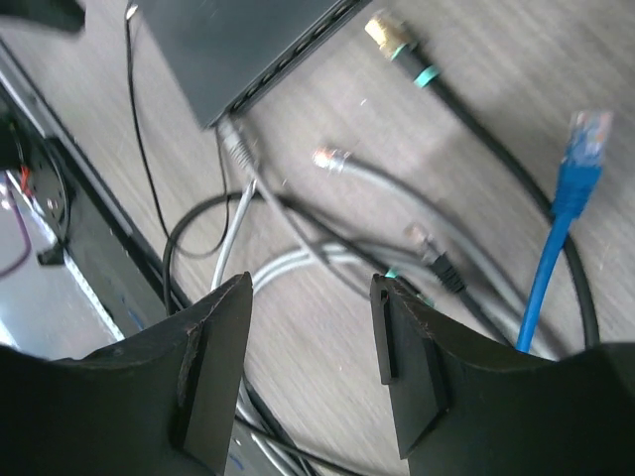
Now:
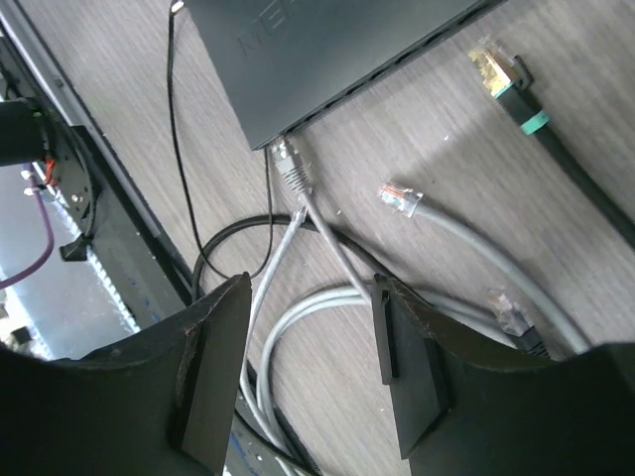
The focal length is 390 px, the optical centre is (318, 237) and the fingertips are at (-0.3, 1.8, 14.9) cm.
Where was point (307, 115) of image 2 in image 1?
[245, 91]
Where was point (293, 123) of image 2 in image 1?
[234, 100]
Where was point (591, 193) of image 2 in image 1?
[480, 134]
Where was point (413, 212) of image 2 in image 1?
[342, 171]
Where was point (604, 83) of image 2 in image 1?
[475, 39]
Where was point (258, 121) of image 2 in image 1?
[204, 101]
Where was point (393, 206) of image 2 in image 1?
[328, 170]
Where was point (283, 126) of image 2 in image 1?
[226, 103]
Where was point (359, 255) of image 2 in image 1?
[304, 219]
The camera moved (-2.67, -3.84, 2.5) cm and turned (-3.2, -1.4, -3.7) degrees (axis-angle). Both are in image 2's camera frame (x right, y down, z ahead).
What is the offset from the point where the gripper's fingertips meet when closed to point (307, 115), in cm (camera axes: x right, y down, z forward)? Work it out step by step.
In image 1: (245, 91)
Lens distortion: small
With the camera's turn undone = (245, 91) rotated by (3.2, 1.4, 3.7) degrees = (264, 62)
Shift in y = 62 − 115 = -53 px
Pixels from centre = 62 − 237 = -175 px
Depth = (focal length × move down − pixels from centre × move ahead) / shift = (390 × (-3.84) − (-175) × 2.5) / (-53) = (-1497.6 − (-437.5)) / (-53) = -1060.1 / (-53) = 20.0 cm
Right of the camera = (x − centre x) × depth / focal length = (307 − 318) × 20.0 / 390 = -0.6 cm
Down from the camera = (y − centre y) × depth / focal length = (115 − 237) × 20.0 / 390 = -6.3 cm
Offset = (right, down, depth) − fingertips = (-0.6, -6.3, 20.0) − (-0.3, 1.8, 14.9) = (-0.3, -8.1, 5.1) cm
If I closed now, would that point be between the fingertips? no
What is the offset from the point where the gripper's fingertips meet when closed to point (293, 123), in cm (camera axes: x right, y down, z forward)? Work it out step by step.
In image 1: (234, 100)
Lens distortion: small
With the camera's turn undone = (234, 100) rotated by (3.2, 1.4, 3.7) degrees = (252, 71)
Shift in y = 71 − 123 = -52 px
Pixels from centre = 71 − 237 = -166 px
Depth = (focal length × move down − pixels from centre × move ahead) / shift = (390 × (-3.84) − (-166) × 2.5) / (-52) = (-1497.6 − (-415)) / (-52) = -1082.6 / (-52) = 20.8 cm
Right of the camera = (x − centre x) × depth / focal length = (293 − 318) × 20.8 / 390 = -1.3 cm
Down from the camera = (y − centre y) × depth / focal length = (123 − 237) × 20.8 / 390 = -6.1 cm
Offset = (right, down, depth) − fingertips = (-1.3, -6.1, 20.8) − (-0.3, 1.8, 14.9) = (-1.0, -7.9, 5.9) cm
If I closed now, would that point be between the fingertips? no
